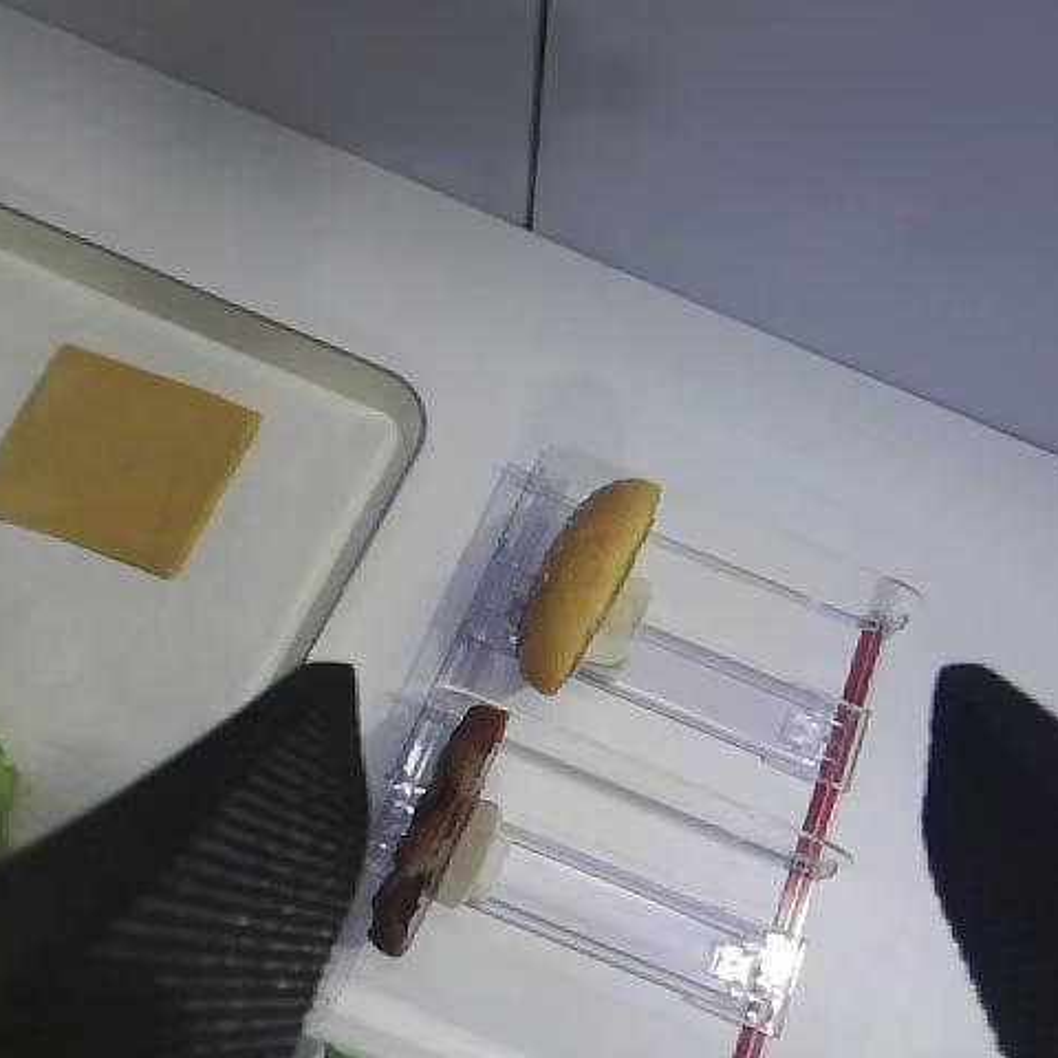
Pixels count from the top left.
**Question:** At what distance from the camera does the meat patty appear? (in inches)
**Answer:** Around 14.0 inches.

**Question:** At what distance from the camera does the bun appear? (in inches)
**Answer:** Around 15.4 inches.

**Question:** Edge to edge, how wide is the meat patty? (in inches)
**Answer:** It measures about 0.7 inches.

